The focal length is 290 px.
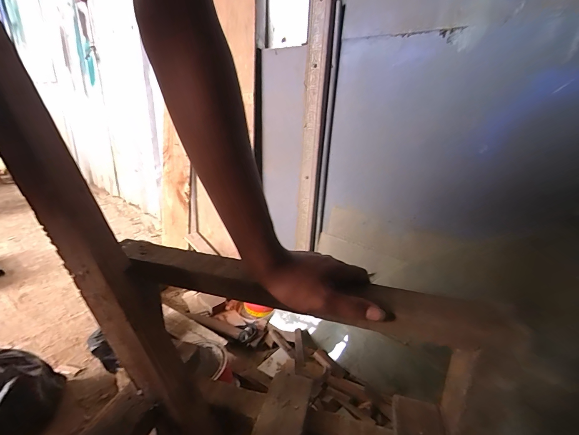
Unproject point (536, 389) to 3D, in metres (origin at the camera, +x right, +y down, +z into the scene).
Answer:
(0.527, 0.366, 0.611)

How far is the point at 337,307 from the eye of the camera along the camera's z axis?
0.291 metres

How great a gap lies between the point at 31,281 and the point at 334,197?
1.383m

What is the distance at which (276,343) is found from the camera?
92.0 cm

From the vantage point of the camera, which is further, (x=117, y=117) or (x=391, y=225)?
(x=117, y=117)

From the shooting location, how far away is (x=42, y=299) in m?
1.155

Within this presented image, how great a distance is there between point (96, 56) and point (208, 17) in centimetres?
222.4

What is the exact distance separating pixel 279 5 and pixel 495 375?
114.1cm

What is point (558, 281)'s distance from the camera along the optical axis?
25.34 inches

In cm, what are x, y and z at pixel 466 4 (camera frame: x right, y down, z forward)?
(38.4, -46.0, 62.1)

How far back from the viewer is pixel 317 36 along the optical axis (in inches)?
32.86

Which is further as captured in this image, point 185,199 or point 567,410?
point 185,199

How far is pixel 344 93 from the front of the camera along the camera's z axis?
875 millimetres

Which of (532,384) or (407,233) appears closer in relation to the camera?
(532,384)

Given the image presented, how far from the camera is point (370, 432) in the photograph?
0.365 meters

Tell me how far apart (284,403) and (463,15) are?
2.722 ft

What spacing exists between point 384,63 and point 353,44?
10.5 cm

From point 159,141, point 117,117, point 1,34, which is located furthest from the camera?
point 117,117

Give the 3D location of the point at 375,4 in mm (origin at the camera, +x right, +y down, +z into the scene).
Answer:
(226, -556, 751)

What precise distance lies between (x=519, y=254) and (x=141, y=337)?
2.622 feet

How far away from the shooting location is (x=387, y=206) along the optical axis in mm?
898

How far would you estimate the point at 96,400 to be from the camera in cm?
74.6

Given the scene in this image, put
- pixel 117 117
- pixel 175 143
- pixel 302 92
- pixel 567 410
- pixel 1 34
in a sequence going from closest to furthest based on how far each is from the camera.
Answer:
pixel 1 34 → pixel 567 410 → pixel 302 92 → pixel 175 143 → pixel 117 117
